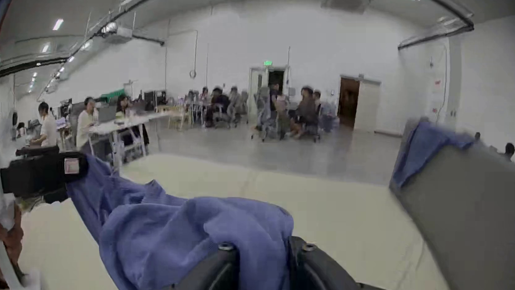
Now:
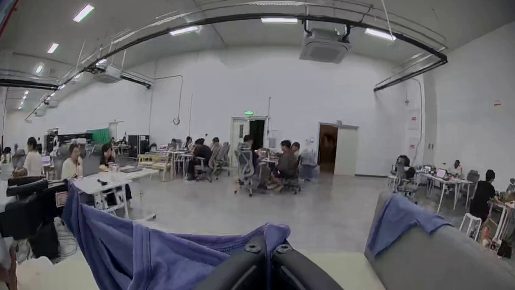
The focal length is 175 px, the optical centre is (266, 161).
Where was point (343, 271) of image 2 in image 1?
[369, 200]
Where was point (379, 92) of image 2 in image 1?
[403, 51]
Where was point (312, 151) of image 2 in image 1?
[333, 104]
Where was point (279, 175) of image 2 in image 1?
[299, 121]
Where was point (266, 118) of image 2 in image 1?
[285, 68]
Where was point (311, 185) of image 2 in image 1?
[330, 135]
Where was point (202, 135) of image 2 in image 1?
[220, 84]
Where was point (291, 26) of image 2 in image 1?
out of view
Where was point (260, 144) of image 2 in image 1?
[279, 93]
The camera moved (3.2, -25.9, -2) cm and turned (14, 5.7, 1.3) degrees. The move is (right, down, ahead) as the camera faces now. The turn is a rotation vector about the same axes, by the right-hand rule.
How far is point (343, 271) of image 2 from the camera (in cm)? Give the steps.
Same point in image 1: (369, 200)
Lens distortion: too large to triangulate
Depth by eye ≈ 89.2 cm
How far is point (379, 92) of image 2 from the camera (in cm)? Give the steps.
Same point in image 1: (403, 51)
Lens distortion: too large to triangulate
Depth by eye ≈ 614.1 cm
